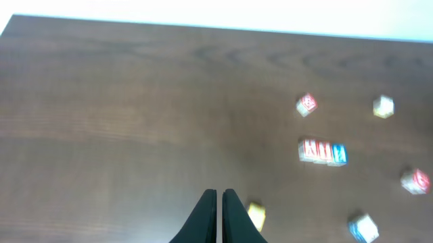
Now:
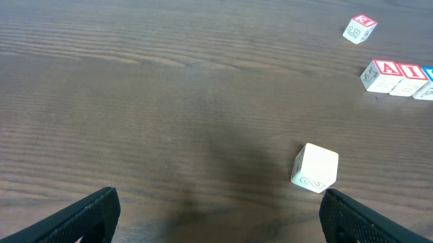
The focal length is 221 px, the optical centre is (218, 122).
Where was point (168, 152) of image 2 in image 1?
[183, 208]
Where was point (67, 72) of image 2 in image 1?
[120, 154]
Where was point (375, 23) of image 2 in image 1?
[315, 106]
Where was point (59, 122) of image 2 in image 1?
[124, 191]
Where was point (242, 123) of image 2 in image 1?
[222, 189]
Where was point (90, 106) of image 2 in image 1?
[138, 179]
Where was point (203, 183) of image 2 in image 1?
hidden
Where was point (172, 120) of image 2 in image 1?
[184, 188]
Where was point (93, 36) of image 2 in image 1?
[129, 121]
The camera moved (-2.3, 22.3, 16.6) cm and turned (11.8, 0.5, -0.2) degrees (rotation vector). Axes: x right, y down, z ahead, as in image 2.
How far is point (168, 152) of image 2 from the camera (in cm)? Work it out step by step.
In image 1: (183, 208)
Lens distortion: small
Corrected for the turn = (183, 208) rotated by (-11.8, -0.5, 0.2) degrees = (177, 266)
Shift in y = 266 - 152 = 114 px
Pixels from centre = 266 - 122 = 144 px
Depth = (focal length · move down - pixels from centre · move ahead) / shift = (221 · 22.3 - 144 · 16.6) / 114 = (4928.3 - 2390.4) / 114 = 2537.9 / 114 = 22.3 cm
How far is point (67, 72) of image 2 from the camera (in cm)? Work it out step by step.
In image 1: (120, 154)
Lens distortion: small
Corrected for the turn = (120, 154) rotated by (-11.8, -0.5, 0.2) degrees = (112, 202)
Shift in y = 202 - 72 = 130 px
Pixels from centre = 202 - 122 = 80 px
Depth = (focal length · move down - pixels from centre · move ahead) / shift = (221 · 22.3 - 80 · 16.6) / 130 = (4928.3 - 1328) / 130 = 3600.3 / 130 = 27.7 cm
